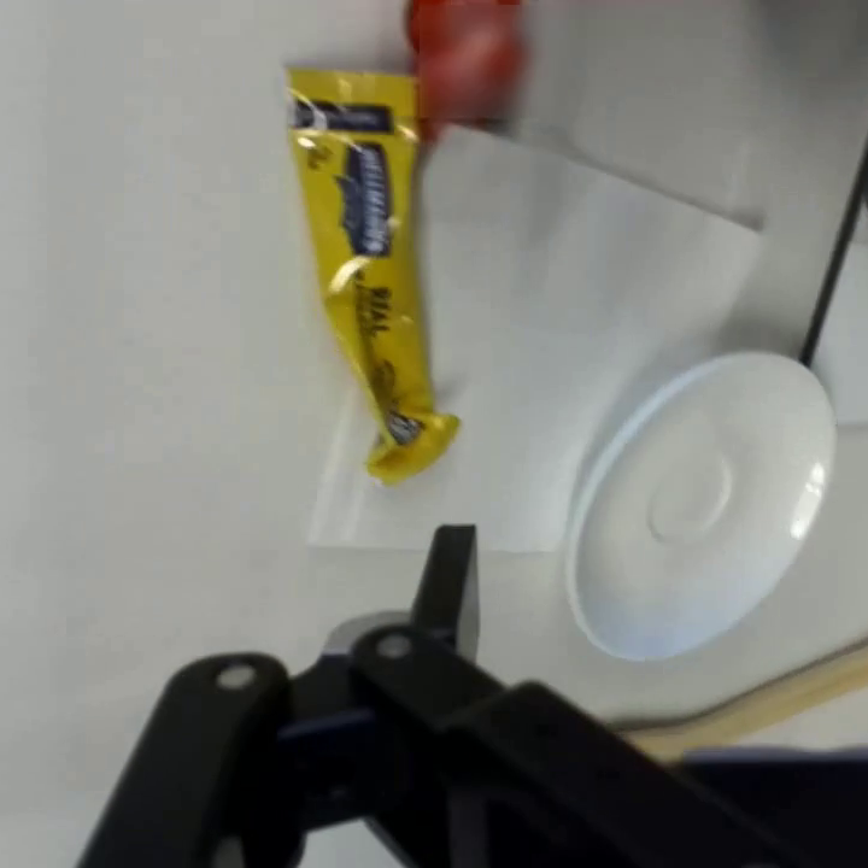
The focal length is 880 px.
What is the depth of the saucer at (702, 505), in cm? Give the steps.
Real size ≈ 12.2 cm
Edge pixels: (586, 635), (813, 374)
Size in the image = √((813 - 586)² + (635 - 374)²) = 346 px
Depth = focal length · real size / size in the image = 880 · 12.2 / 346 = 31.0 cm
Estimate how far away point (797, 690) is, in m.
0.42
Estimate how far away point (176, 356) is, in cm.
20.4
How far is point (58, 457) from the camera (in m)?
0.20
